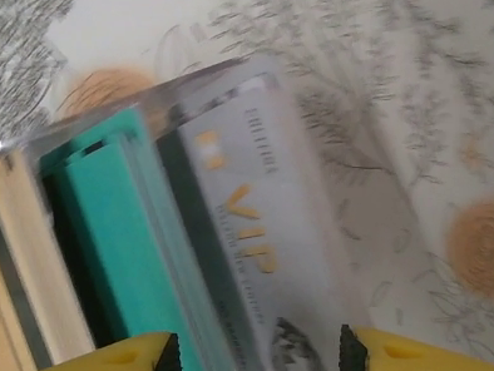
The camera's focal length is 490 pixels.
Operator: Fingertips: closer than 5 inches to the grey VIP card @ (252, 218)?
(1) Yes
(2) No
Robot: (1) Yes
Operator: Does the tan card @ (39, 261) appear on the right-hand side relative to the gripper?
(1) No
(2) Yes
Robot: (1) No
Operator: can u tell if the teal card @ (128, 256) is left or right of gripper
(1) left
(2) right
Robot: (1) left
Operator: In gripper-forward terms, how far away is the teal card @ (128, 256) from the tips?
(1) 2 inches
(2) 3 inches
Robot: (1) 2 inches
